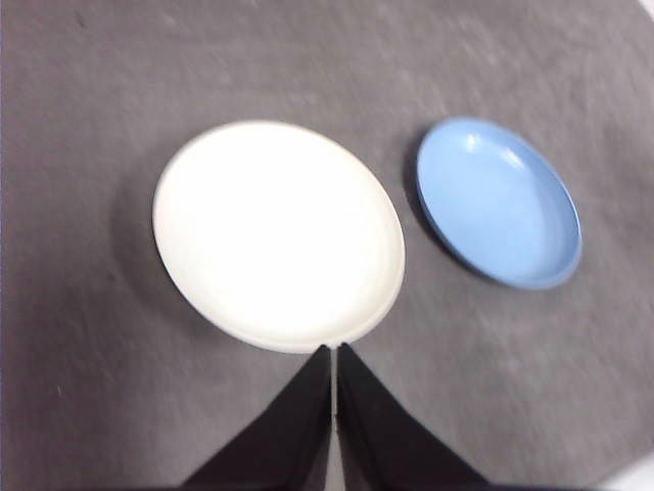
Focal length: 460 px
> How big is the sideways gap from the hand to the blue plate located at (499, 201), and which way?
Right 0.178 m
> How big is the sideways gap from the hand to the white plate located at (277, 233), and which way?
Left 0.049 m
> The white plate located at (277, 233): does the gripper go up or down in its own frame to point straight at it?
Down
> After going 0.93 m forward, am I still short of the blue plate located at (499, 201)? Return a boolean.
False
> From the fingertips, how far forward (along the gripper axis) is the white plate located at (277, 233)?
0.262 m
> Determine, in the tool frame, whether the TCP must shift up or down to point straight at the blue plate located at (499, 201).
Down
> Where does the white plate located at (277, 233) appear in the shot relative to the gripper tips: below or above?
Above
